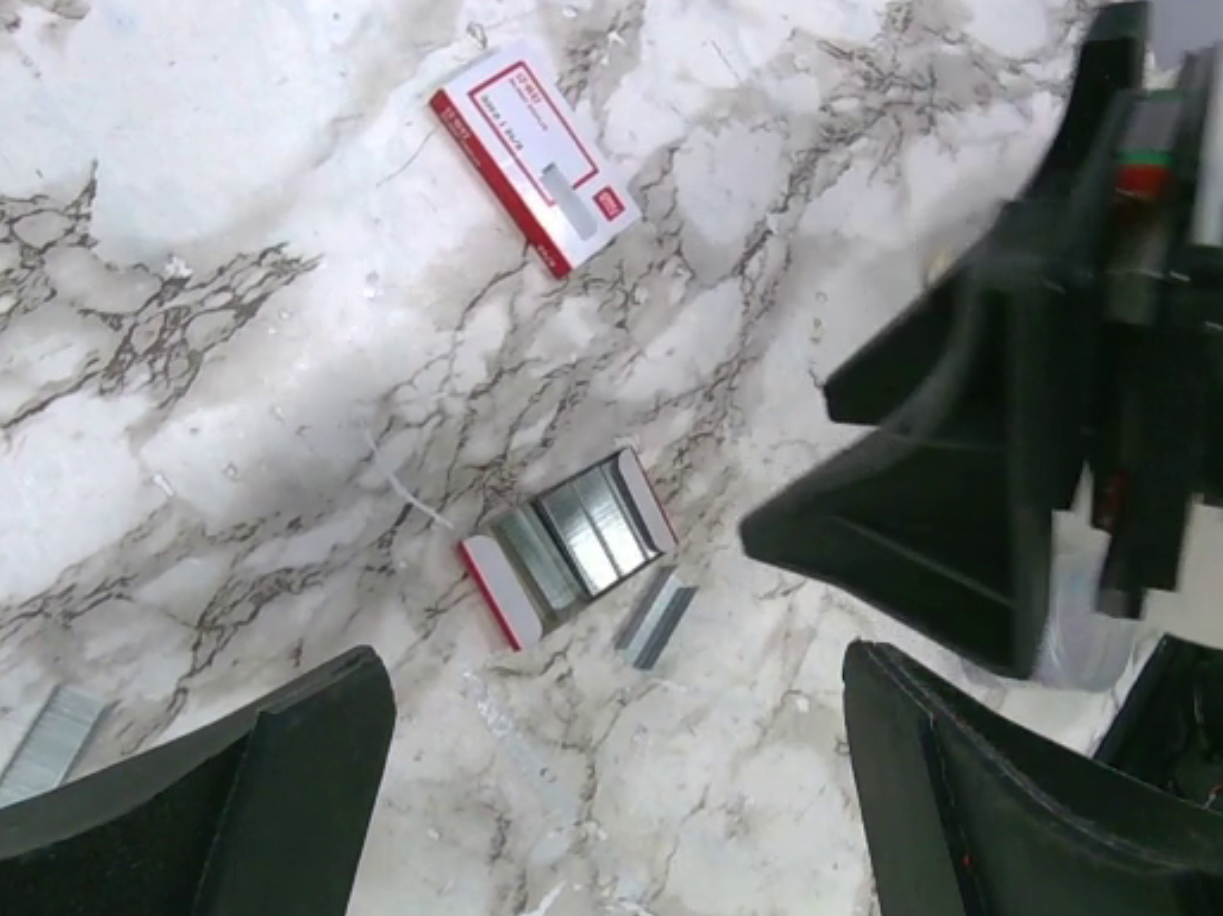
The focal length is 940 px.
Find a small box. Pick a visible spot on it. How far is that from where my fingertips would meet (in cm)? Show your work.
Where the fingertips would meet: pixel (615, 664), depth ~ 14.9 cm
Small box: pixel (500, 108), depth ~ 29.9 cm
Forward = object depth - fingertip depth = 29.9 - 14.9 = 15.0 cm
Right of the fingertips ~ -4.4 cm
Down from the fingertips ~ -16.0 cm
Total distance = sqrt(forward**2 + right**2 + down**2) = sqrt(15.0**2 + (-4.4)**2 + (-16.0)**2) = 22.4 cm
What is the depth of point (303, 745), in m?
0.111
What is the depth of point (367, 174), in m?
0.282
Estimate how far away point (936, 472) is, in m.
0.188
